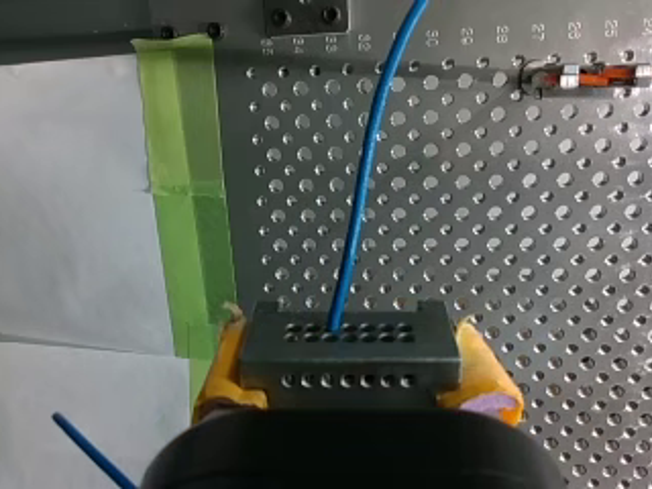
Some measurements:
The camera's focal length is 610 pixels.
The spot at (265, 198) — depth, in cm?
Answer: 40.4
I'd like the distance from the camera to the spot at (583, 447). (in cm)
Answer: 41.3
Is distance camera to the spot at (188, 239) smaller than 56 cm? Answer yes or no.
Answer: yes
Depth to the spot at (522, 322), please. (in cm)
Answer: 39.8
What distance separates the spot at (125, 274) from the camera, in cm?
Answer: 43.5
